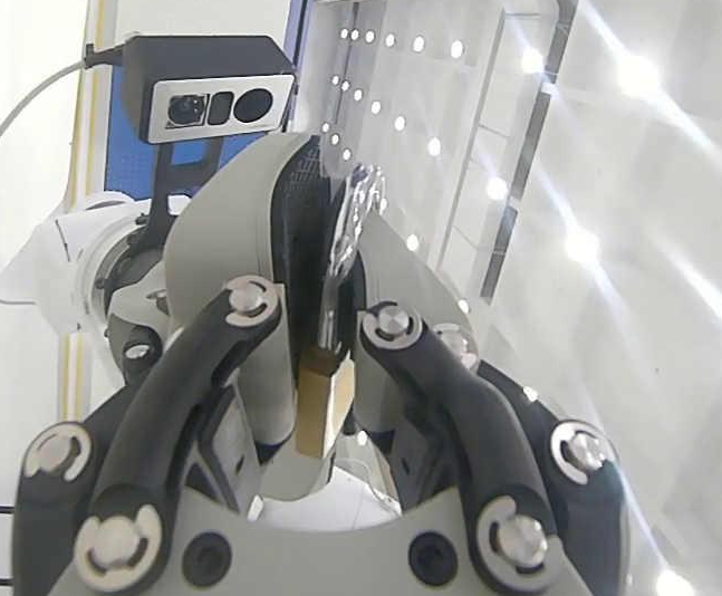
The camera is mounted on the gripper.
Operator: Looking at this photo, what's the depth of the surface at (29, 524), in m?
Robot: It's roughly 0.070 m from the lens.
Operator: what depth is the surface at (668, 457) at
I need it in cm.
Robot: 468.5 cm or so.
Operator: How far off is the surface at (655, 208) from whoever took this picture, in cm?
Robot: The depth is 458.0 cm.
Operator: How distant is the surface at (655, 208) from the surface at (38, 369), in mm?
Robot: I'd say 4769 mm.
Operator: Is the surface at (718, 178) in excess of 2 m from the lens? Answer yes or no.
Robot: Yes
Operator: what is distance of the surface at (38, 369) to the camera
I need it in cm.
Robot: The camera is 301.9 cm from the surface at (38, 369).
